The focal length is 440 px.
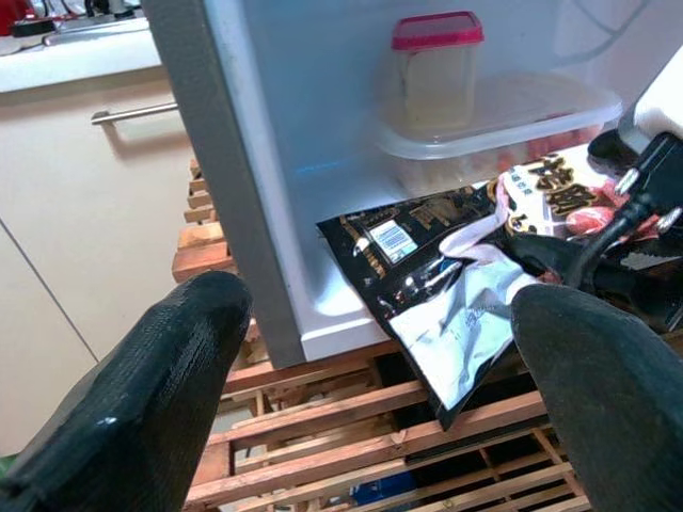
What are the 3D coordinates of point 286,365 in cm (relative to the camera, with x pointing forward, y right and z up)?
(27.9, -3.7, -7.0)

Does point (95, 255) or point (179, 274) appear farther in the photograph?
point (95, 255)

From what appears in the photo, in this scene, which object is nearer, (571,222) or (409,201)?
(571,222)

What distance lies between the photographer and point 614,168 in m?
0.246

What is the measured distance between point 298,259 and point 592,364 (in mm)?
183

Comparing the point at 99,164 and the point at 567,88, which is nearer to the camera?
the point at 567,88

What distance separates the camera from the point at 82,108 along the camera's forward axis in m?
0.567

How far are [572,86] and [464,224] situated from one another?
21.3 centimetres

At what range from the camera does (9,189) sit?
0.608m

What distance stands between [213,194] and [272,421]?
141 millimetres

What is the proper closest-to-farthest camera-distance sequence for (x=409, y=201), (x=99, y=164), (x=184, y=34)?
(x=184, y=34)
(x=409, y=201)
(x=99, y=164)

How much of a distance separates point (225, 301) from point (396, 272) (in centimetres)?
17.6

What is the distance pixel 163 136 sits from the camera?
1.973 ft

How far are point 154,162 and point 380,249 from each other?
478 mm

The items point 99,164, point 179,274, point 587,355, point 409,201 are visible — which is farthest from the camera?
point 99,164

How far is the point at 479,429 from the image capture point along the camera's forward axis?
241 mm

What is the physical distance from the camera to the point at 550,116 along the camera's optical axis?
329 mm

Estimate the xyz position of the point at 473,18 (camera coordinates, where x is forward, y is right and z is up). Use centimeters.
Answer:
(32.2, 9.8, 18.0)

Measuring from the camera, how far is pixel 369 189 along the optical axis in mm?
374

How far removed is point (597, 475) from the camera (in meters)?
0.073

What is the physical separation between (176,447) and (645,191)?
0.644 feet

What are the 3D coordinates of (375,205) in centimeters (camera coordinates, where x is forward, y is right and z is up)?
(35.1, 2.6, 4.2)

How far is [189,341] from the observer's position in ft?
0.227
